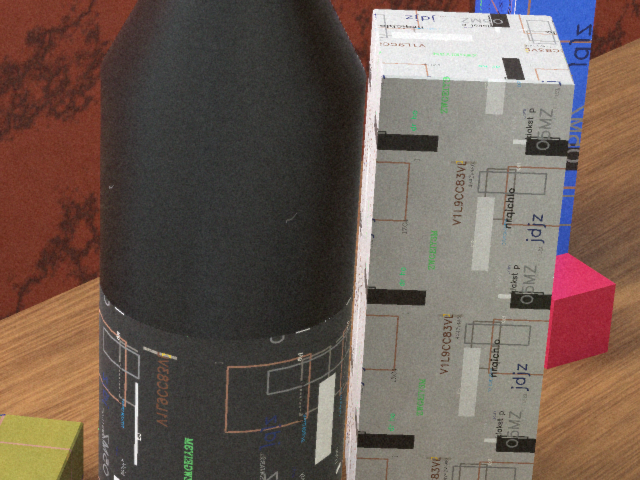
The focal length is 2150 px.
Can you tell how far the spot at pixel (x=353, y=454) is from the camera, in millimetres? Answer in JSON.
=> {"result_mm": 876}
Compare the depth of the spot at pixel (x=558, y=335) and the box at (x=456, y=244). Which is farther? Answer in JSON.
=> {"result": "spot at pixel (x=558, y=335)"}
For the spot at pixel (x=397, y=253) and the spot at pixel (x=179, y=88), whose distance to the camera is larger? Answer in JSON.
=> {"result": "spot at pixel (x=397, y=253)"}
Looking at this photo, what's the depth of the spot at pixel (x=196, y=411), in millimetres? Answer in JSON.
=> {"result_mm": 718}
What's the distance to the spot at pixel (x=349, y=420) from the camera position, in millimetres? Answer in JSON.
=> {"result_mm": 912}
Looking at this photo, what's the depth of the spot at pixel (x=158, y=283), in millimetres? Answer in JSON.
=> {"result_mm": 702}
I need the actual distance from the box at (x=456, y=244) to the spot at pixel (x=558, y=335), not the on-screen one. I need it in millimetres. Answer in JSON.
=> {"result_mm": 209}
